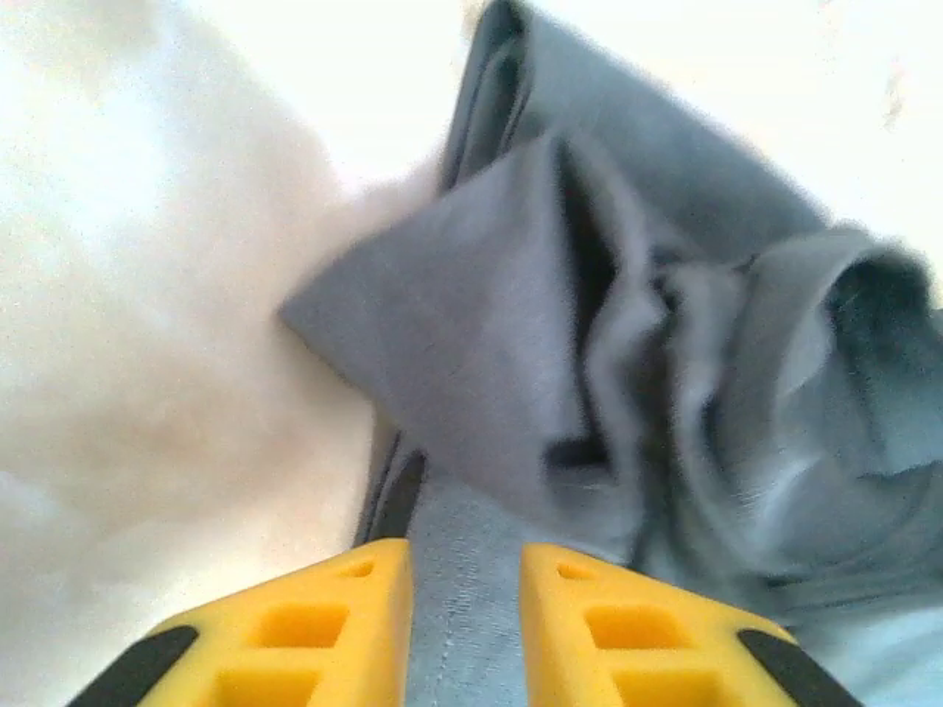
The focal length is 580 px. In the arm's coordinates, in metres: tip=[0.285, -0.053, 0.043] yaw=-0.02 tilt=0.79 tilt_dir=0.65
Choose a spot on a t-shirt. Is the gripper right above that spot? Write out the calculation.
T-shirt: pixel (590, 324)
Spot straight below the gripper: (378, 529)
Gap right in the picture ≈ 0.034 m
Gap up in the picture ≈ 0.042 m
Picture right, in the arm's axes = (cos(yaw), sin(yaw)) = (cos(-0.02), sin(-0.02)) = (1.000, -0.020)
Picture up, in the arm's axes = (-sin(yaw), cos(yaw)) = (0.020, 1.000)
Move = gap right * picture right + gap up * picture up = 0.034 * (1.000, -0.020) + 0.042 * (0.020, 1.000) = (0.035, 0.041) m
Target = tip + move = (0.285, -0.053) + (0.035, 0.041) = (0.320, -0.012) m
Length of the move = sqrt(0.035^2 + 0.041^2) = 0.054 m
Lined up (within 0.02 m)? 0.054 >= 0.02, so no
